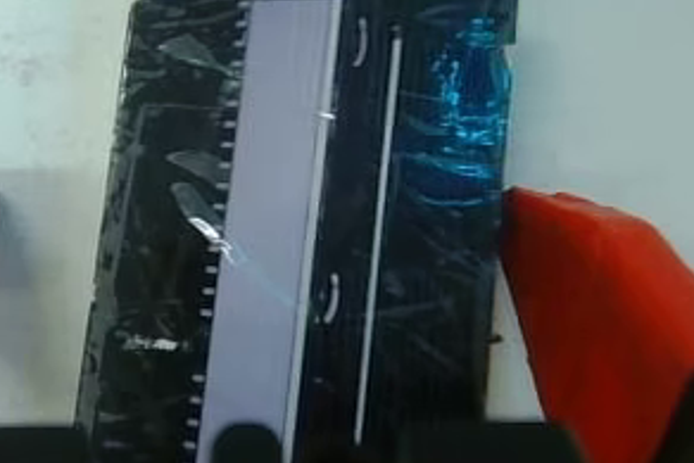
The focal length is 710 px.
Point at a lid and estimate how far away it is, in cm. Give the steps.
Location: (300, 219)
Opposite edges: (113, 170), (497, 220)
Apparent size = sqrt((497 - 113)^2 + (220 - 170)^2) = 387 px
Physical size: about 5.3 cm
Distance = focal length * physical size / apparent size = 710 * 5.3 / 387 = 9.7 cm
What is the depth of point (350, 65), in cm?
9.8
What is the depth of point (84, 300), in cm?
12.1
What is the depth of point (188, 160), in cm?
9.7
